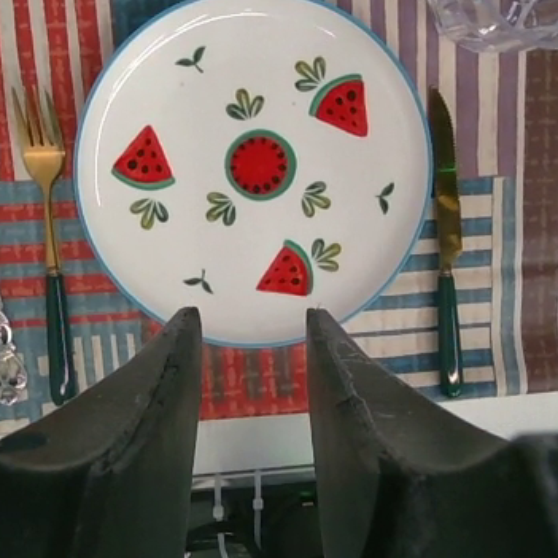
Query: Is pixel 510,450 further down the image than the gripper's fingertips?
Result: Yes.
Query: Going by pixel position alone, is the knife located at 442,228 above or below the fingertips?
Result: The knife located at 442,228 appears above the fingertips in the 2D image.
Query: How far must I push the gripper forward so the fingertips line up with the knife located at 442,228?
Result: 17.4 centimetres in the pointing direction.
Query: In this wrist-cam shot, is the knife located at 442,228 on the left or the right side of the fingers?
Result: Confirmed: right.
